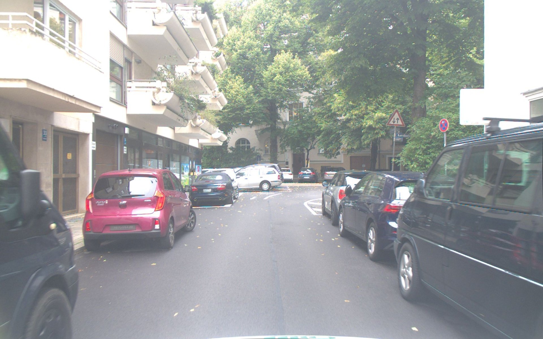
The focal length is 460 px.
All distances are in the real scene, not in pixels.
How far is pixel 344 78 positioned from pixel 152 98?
7.66m

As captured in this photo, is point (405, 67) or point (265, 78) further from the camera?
point (265, 78)

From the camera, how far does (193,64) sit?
25.1m

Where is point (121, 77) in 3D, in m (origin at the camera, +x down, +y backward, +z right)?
(-3.09, -16.54, -5.60)

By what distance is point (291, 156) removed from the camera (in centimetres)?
5645

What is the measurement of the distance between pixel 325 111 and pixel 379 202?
3659 cm

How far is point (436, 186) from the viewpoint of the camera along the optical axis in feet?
16.6

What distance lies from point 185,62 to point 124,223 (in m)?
13.9

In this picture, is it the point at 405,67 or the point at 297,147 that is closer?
the point at 405,67

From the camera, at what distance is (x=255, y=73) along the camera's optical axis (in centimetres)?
4491

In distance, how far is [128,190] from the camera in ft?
26.9

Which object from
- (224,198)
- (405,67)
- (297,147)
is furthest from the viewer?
(297,147)

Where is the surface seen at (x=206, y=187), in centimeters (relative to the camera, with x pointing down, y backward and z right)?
(76, -1787, -274)

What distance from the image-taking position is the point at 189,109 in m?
19.6

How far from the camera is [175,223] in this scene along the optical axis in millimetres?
8893

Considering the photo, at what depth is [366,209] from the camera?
8.12 metres

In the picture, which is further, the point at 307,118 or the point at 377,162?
the point at 377,162

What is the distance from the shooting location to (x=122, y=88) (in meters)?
16.6

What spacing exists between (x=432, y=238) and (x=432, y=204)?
345mm

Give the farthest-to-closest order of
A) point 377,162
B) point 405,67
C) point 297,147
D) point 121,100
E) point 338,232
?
1. point 297,147
2. point 377,162
3. point 405,67
4. point 121,100
5. point 338,232

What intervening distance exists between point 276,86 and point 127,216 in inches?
1368

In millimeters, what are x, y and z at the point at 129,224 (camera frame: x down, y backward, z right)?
(993, -8194, -2620)

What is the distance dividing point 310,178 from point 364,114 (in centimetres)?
809
